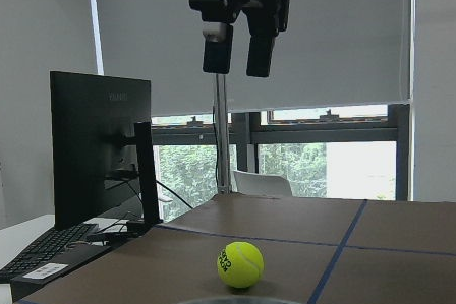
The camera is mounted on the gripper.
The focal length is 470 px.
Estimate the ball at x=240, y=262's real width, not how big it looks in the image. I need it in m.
0.066 metres

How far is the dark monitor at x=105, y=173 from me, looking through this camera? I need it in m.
1.102 metres

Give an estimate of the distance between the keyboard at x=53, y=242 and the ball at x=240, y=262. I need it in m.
0.742 metres

